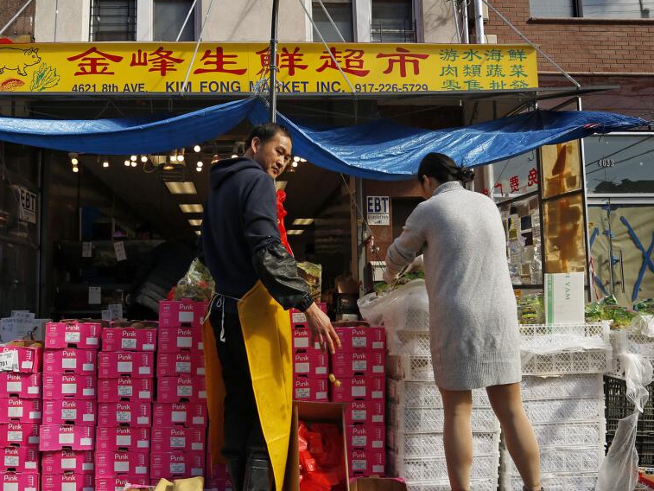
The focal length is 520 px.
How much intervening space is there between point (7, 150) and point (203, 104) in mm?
2992

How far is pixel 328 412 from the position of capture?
10.6ft

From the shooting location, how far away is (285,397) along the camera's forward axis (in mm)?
2789

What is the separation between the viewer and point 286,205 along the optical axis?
1141 cm

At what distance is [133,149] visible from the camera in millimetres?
5003

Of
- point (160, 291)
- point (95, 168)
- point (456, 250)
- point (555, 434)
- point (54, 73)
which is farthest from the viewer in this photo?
point (95, 168)

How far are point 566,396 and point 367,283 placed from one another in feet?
13.9

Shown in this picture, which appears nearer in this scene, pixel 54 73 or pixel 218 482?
pixel 218 482

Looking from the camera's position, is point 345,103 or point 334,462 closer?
point 334,462

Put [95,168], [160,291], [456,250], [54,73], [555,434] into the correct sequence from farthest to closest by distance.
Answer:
[95,168] → [160,291] → [54,73] → [555,434] → [456,250]

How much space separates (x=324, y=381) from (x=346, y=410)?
0.35 metres

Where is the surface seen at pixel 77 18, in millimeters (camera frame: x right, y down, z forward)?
(-3592, -3259, 7188)

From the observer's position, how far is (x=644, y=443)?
3837mm

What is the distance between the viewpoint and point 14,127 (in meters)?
4.46

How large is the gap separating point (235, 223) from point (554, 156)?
18.5 ft

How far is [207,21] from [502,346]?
21.3 ft

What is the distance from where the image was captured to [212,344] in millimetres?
2924

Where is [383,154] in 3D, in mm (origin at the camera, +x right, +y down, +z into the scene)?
(520, -885, 5241)

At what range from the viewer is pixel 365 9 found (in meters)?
8.08

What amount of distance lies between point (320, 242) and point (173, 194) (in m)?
3.37

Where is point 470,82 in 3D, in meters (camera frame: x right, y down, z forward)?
(1.61, -1.87, 6.36)

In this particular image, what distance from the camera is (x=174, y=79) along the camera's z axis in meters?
6.05

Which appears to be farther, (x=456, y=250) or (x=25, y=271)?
(x=25, y=271)
